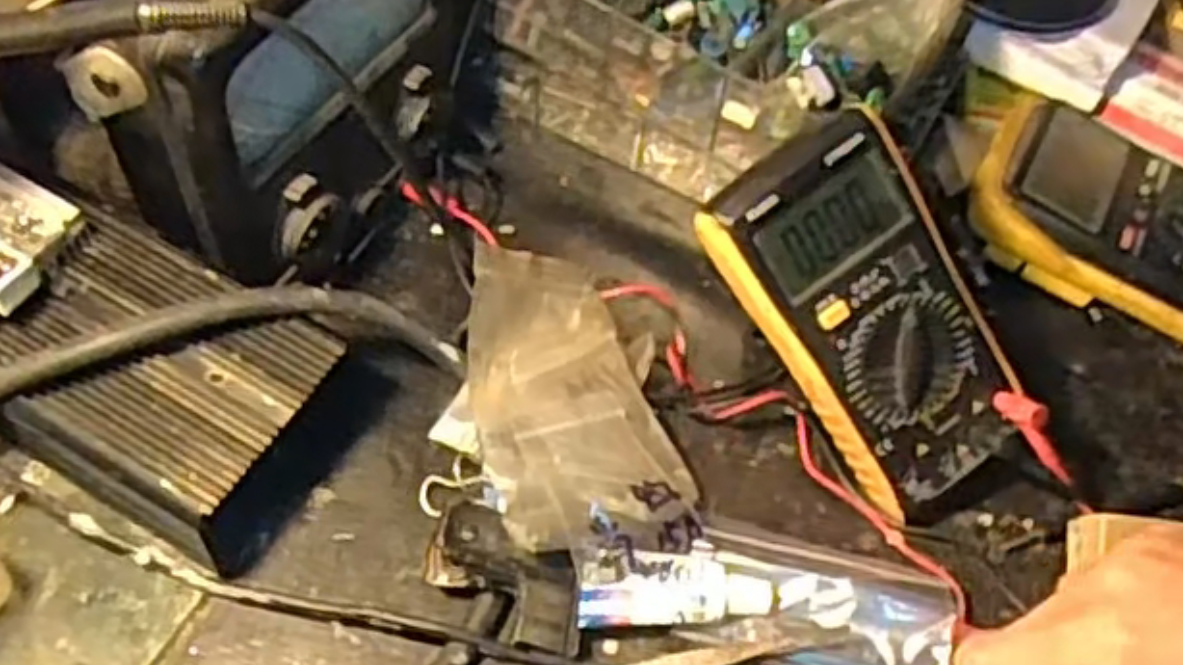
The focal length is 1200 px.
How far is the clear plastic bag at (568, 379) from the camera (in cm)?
52.0
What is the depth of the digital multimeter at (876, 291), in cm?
51.6
